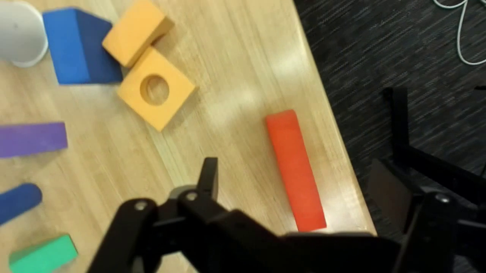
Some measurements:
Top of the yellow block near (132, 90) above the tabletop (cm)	2.8
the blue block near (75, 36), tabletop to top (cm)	8.2
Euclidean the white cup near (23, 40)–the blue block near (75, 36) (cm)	10.2
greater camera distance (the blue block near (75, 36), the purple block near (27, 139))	purple block
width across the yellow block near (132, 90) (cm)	7.7
